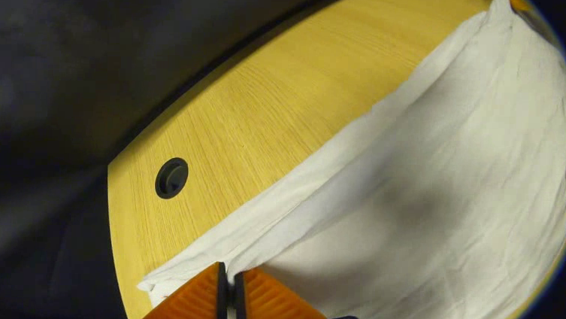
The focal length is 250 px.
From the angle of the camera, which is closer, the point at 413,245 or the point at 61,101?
the point at 413,245

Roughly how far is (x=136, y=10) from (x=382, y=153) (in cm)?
28.0

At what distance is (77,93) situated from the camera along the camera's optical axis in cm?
20.0

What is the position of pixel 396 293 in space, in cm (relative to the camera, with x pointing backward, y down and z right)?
(-13.4, 10.5, 8.9)

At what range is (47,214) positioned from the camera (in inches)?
9.73

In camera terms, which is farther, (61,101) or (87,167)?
(87,167)

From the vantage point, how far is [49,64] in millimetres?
147

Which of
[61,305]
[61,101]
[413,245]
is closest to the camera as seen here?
[413,245]

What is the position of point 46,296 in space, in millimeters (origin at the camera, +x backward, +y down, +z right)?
(-241, 353, -484)

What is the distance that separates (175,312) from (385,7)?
0.423 metres

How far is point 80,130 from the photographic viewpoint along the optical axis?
0.244 metres

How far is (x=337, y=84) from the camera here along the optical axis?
9.53 inches

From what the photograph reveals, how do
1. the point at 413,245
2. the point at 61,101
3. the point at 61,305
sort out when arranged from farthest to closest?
the point at 61,305 → the point at 61,101 → the point at 413,245

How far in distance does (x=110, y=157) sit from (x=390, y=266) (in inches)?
16.82

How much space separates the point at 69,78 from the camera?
0.585 ft

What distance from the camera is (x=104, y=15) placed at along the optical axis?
152 mm

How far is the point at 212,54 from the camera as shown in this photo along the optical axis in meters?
0.284

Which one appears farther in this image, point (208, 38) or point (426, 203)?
point (208, 38)

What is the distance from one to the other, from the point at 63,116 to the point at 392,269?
394mm

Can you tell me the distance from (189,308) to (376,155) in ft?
0.525

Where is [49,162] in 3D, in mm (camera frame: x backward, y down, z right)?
(-235, 4, -345)

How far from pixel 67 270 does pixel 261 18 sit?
61.3cm

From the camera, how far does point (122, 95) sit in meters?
0.250
